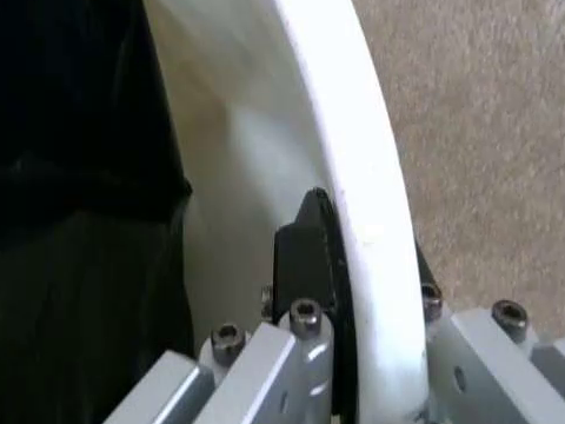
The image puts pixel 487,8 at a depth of 12.4 inches.
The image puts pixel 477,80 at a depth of 12.3 inches.
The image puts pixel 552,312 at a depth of 11.4 inches.
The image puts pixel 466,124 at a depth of 12.3 inches.
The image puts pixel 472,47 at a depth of 12.4 inches.
